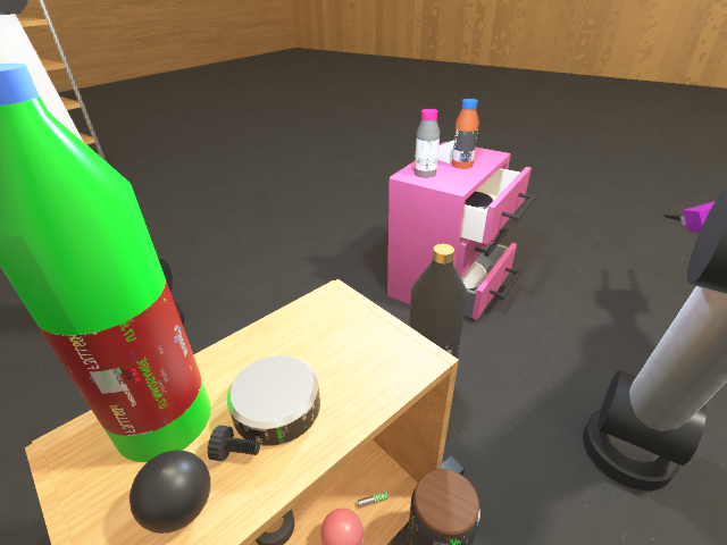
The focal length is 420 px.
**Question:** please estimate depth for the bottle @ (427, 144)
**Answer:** 808 millimetres

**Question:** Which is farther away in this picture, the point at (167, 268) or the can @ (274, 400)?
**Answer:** The point at (167, 268)

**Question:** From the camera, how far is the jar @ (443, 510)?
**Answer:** 492 millimetres

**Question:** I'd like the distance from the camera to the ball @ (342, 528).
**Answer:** 535 millimetres

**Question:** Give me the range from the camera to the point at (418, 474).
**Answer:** 623 millimetres

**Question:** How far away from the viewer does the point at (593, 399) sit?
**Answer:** 769 millimetres

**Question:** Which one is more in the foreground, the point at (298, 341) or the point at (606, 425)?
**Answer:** The point at (298, 341)

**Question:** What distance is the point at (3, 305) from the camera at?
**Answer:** 1022 millimetres

